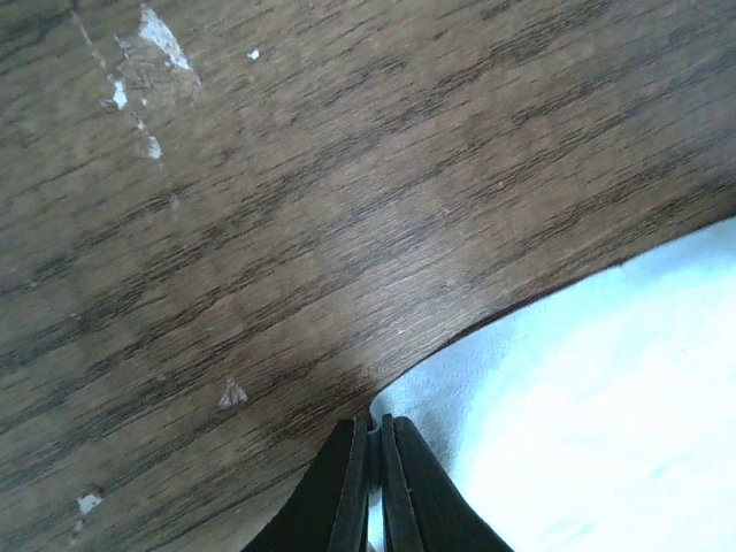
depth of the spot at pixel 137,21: 7.2 cm.
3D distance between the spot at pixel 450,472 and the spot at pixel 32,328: 8.9 cm.
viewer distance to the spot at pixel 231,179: 8.0 cm.
